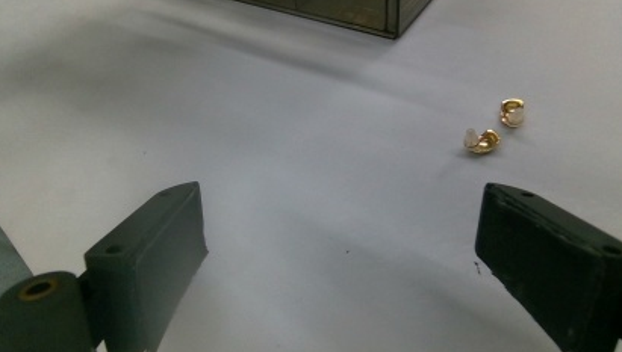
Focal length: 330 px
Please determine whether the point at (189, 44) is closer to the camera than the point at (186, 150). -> Nope.
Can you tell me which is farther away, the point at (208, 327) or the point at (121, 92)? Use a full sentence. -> Depth comparison of the point at (208, 327) and the point at (121, 92): the farther is the point at (121, 92).
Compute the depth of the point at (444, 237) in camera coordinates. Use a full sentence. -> The distance from the camera to the point at (444, 237) is 132 millimetres.
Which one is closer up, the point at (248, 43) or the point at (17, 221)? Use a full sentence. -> When the point at (248, 43) and the point at (17, 221) are compared by distance to the camera, the closer is the point at (17, 221).
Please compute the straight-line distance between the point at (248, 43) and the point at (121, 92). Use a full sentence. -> The actual distance between the point at (248, 43) and the point at (121, 92) is close to 95 millimetres.
